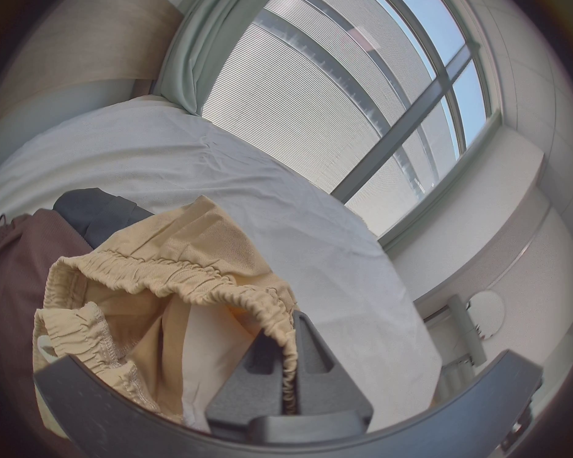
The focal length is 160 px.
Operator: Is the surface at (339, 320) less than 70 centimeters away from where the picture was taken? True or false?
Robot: true
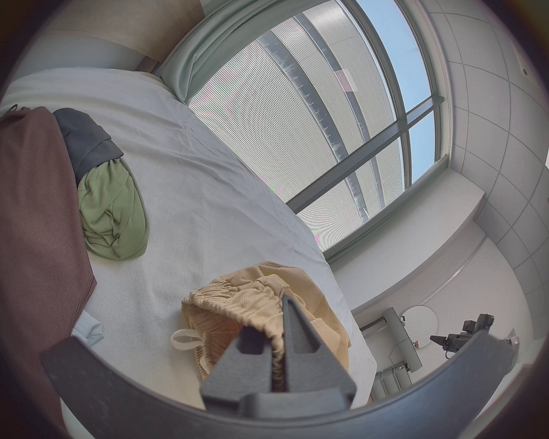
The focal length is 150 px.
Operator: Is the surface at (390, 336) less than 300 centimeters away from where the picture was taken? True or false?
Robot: true
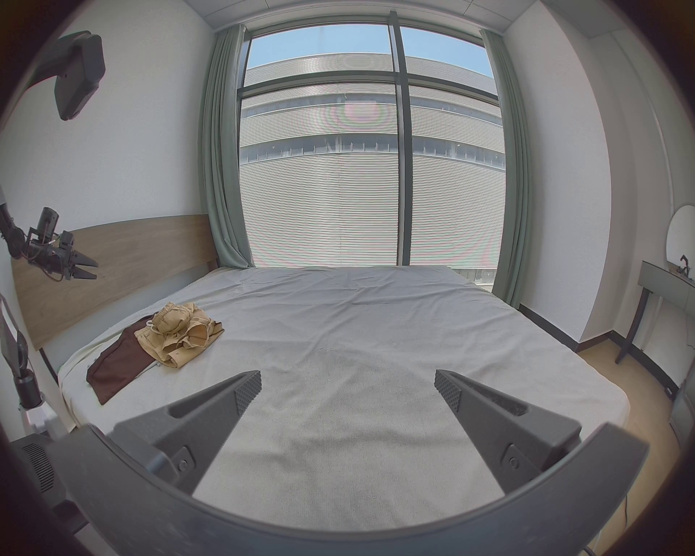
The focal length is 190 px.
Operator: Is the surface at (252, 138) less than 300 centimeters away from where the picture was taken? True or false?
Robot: true
